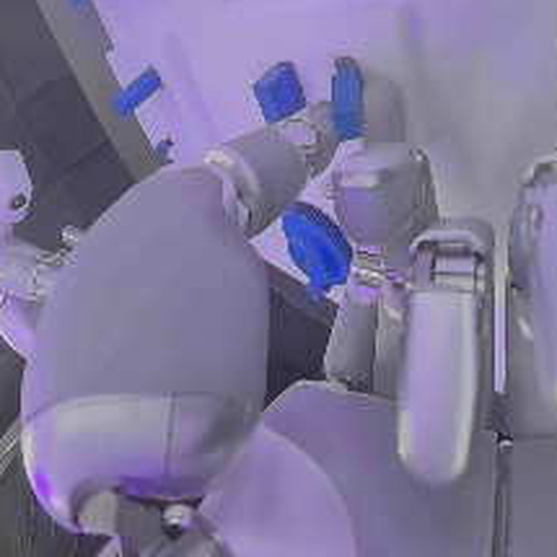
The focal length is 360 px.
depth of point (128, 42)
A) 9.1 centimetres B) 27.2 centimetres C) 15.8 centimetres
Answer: B)
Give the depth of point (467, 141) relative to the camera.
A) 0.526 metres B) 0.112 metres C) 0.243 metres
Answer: B)
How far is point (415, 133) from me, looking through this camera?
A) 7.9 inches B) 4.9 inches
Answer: B)
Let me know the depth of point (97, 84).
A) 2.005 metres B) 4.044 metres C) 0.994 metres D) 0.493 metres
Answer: D)
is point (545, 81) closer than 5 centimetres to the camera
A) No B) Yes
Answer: A)
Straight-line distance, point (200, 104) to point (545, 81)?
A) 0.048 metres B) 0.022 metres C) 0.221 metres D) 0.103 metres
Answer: C)
